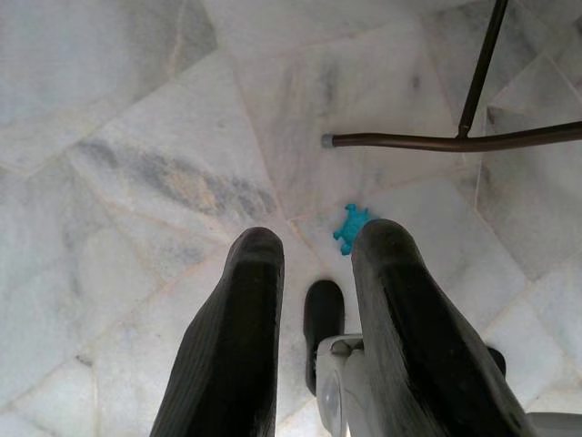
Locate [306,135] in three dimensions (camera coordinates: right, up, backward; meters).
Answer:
(0.020, 0.150, -0.682)

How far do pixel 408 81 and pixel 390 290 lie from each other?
71.5cm

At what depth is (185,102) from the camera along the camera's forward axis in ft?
2.250

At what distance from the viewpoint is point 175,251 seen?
2.145 feet

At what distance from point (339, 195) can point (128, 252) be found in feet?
1.265

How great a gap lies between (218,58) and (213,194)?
25.8 cm

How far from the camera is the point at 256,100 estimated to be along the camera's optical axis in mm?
687

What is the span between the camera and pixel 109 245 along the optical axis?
25.70 inches

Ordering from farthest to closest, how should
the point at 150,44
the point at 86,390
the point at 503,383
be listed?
the point at 150,44 → the point at 86,390 → the point at 503,383

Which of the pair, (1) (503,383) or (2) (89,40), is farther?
(2) (89,40)

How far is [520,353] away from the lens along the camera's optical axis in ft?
2.155

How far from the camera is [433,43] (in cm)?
71.6

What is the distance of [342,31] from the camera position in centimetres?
70.9

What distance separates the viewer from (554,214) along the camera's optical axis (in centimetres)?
68.4

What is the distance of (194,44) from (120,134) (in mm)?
218

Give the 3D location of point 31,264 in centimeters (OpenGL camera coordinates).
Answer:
(-46.0, -8.2, -64.6)

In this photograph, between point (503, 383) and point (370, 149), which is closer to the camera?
point (503, 383)

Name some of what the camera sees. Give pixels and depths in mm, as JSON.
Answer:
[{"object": "floor", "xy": [117, 137], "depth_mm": 677}]
